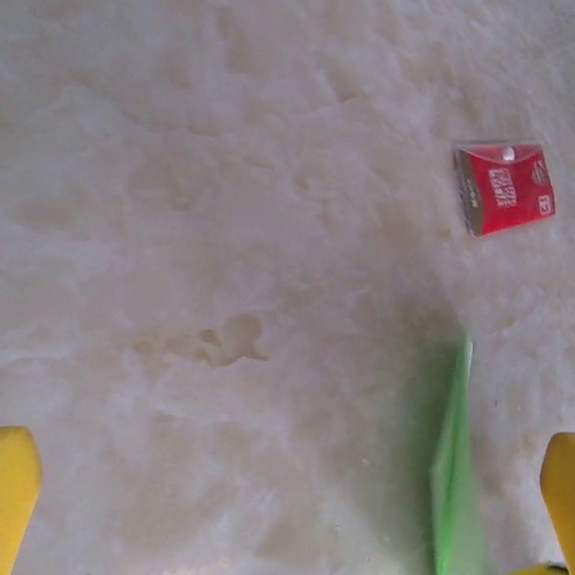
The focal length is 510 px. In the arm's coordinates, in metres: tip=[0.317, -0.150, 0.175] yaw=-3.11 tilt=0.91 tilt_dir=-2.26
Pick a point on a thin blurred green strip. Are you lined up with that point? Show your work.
Thin blurred green strip: pixel (451, 473)
Spot straight below the gripper: (49, 401)
Gap right in the image ≈ 0.292 m
Gap up in the image ≈ -0.064 m
Image right, in the arm's axes = (cos(yaw), sin(yaw)) = (cos(-3.11), sin(-3.11)) = (-1.000, -0.032)
Image up, in the arm's axes = (-sin(yaw), cos(yaw)) = (0.032, -1.000)
Move = gap right * image right + gap up * image up = 0.292 * (-1.000, -0.032) + (-0.064) * (0.032, -1.000) = (-0.294, 0.055) m
Goal = tip + move = (0.317, -0.150) + (-0.294, 0.055) = (0.023, -0.095) m
Length of the move = sqrt((-0.294)^2 + 0.055^2) = 0.299 m
Lined up (within 0.02 m)? 0.299 >= 0.02, so no
